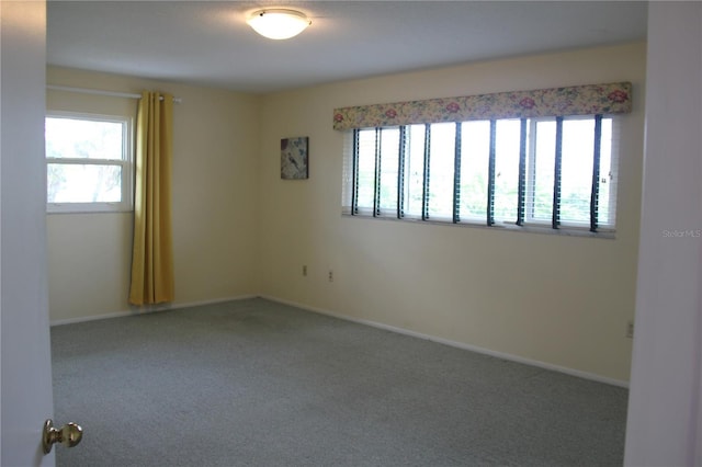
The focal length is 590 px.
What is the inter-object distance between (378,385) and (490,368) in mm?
916

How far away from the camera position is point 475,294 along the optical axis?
15.4ft

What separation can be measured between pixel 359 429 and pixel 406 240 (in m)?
2.29

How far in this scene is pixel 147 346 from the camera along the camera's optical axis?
4.65 m

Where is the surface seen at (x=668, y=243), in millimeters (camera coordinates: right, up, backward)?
(384, -13, -708)

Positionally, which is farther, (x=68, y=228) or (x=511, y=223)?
(x=68, y=228)

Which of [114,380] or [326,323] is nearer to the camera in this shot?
[114,380]

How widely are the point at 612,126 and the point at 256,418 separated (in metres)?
2.98

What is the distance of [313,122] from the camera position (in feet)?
19.6

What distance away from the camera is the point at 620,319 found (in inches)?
156

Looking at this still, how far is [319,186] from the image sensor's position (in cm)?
595

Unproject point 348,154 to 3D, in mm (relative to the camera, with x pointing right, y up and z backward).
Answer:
(-27, 770, -5672)

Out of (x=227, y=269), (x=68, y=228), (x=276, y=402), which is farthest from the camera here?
(x=227, y=269)

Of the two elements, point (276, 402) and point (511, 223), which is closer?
point (276, 402)

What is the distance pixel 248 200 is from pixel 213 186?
1.56 ft

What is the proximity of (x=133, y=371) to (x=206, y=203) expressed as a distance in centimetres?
255

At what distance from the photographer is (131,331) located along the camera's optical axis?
5121 mm

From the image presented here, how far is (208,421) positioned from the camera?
322 centimetres

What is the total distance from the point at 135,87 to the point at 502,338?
4076mm

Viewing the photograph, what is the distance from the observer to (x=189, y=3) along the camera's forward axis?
3.20m

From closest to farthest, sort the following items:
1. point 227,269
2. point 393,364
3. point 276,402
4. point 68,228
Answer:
point 276,402
point 393,364
point 68,228
point 227,269

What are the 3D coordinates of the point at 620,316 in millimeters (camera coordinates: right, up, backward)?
(1819, -560, -3959)

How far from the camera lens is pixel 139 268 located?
565cm
